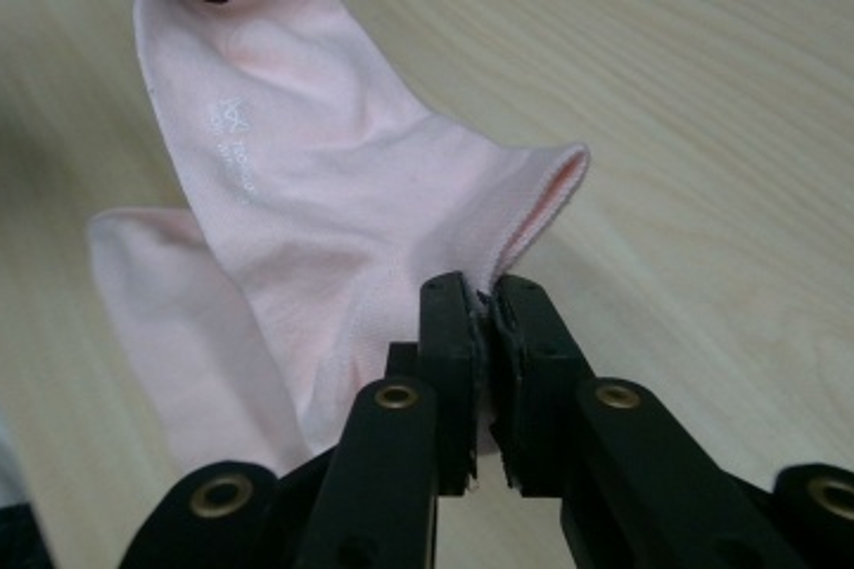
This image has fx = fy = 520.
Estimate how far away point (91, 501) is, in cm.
18.9
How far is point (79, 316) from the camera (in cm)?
21.9
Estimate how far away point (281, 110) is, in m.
0.145
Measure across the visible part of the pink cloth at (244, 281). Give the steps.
True size ≈ 15.6 cm
Edge pixels: (163, 419), (379, 56)
Size in the image = √((379 - 163)² + (419 - 56)²) = 422 px
